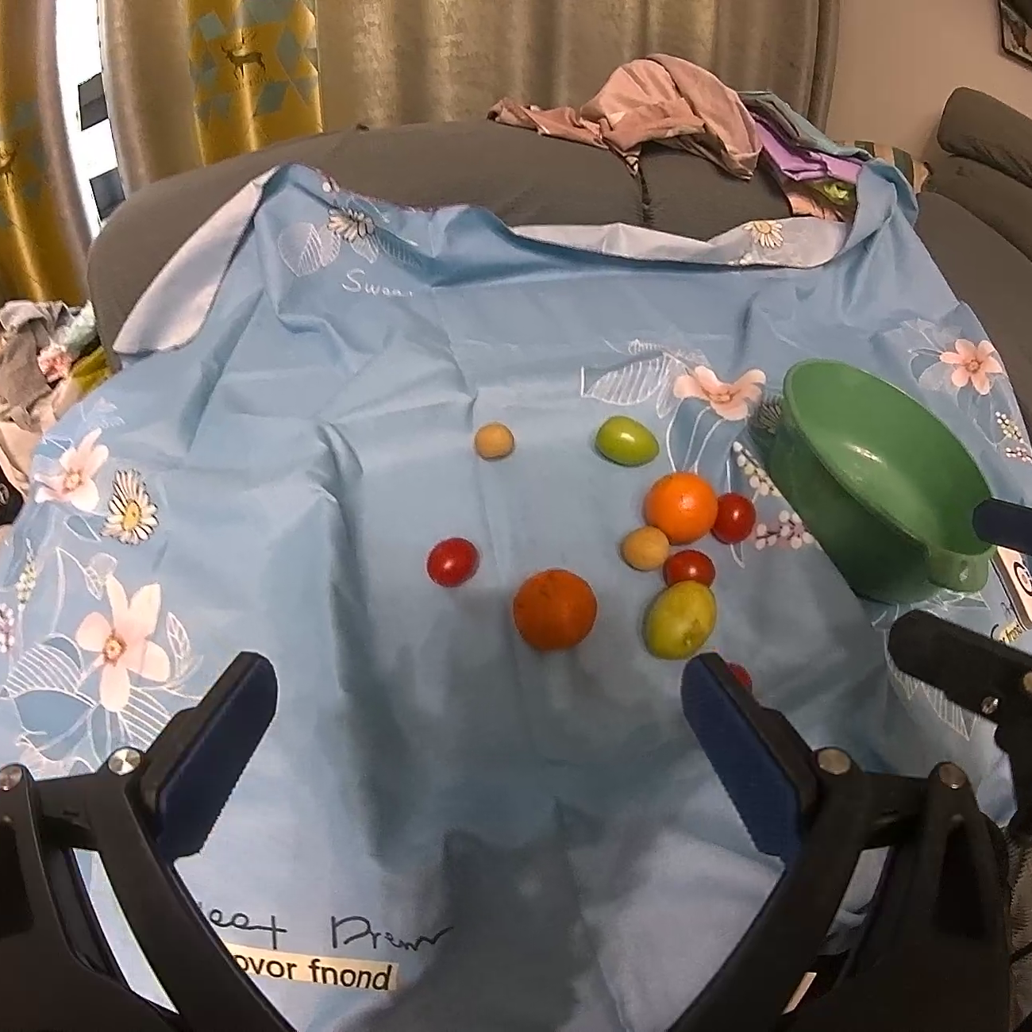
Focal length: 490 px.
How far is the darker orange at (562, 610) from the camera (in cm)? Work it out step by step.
Real span ≈ 4.2 cm
Opposite edges: (512, 610), (597, 610)
Span in the image = 597 - 512 = 85 px
Distance = focal length × real span / span in the image = 490 × 4.2 / 85 = 24.2 cm
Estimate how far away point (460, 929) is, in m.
0.15
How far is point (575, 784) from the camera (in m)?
0.20
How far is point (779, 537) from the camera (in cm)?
25.8
